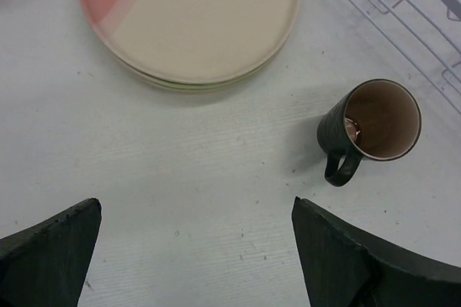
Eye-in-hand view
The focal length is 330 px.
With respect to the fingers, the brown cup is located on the right.
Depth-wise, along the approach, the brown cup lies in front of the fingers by 6.4 in.
